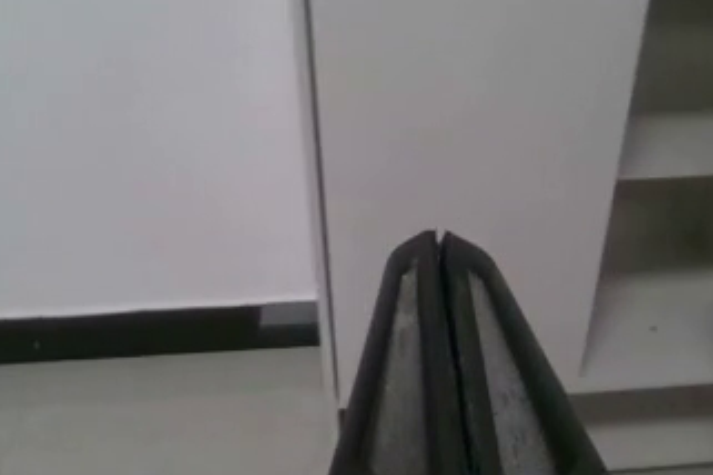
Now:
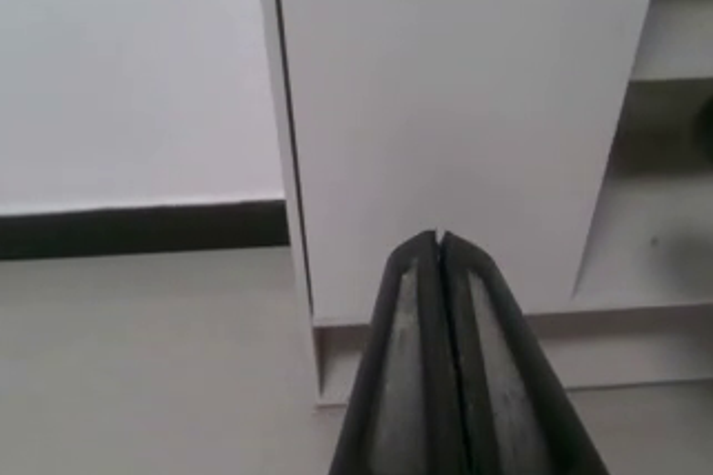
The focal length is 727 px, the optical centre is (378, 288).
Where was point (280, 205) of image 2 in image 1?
[305, 305]
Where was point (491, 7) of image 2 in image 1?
[496, 116]
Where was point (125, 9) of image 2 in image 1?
[173, 131]
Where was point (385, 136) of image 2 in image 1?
[406, 227]
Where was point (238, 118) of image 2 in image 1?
[268, 226]
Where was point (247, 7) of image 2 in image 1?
[280, 128]
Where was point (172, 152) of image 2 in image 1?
[207, 257]
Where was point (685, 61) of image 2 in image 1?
[666, 163]
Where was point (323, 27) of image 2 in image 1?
[354, 134]
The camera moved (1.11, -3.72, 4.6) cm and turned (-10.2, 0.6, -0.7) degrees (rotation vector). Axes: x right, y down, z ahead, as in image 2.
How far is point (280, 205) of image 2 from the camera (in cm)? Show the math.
Match in image 1: (305, 305)
Lens distortion: small
Corrected for the turn = (305, 305) rotated by (10.2, -0.6, 0.7) degrees = (297, 174)
Shift in y = 174 - 205 = -31 px
Pixels from centre = 174 - 288 = -114 px
Depth = (focal length * move down - pixels from centre * move ahead) / shift = (727 * (-3.72) - (-114) * 4.6) / (-31) = (-2704.44 - (-524.4)) / (-31) = -2180.04 / (-31) = 70.3 cm
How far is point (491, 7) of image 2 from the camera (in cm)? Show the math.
Match in image 1: (496, 116)
Lens distortion: small
Corrected for the turn = (496, 116) rotated by (10.2, -0.6, 0.7) degrees = (498, -26)
Shift in y = -26 - 7 = -33 px
Pixels from centre = -26 - 288 = -314 px
Depth = (focal length * move down - pixels from centre * move ahead) / shift = (727 * (-3.72) - (-314) * 4.6) / (-33) = (-2704.44 - (-1444.4)) / (-33) = -1260.04 / (-33) = 38.2 cm
